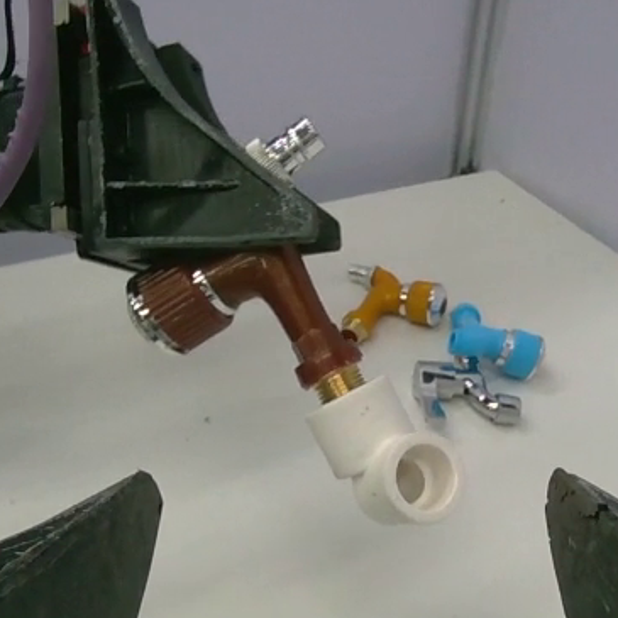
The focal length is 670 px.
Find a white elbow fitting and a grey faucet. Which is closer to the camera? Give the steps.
White elbow fitting: at (402, 468), depth ~ 25.3 cm
Grey faucet: at (435, 380), depth ~ 52.0 cm
Comparison: 25.3 < 52.0
Answer: white elbow fitting
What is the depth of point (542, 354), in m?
0.54
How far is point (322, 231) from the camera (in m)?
0.27
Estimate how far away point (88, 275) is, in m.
0.65
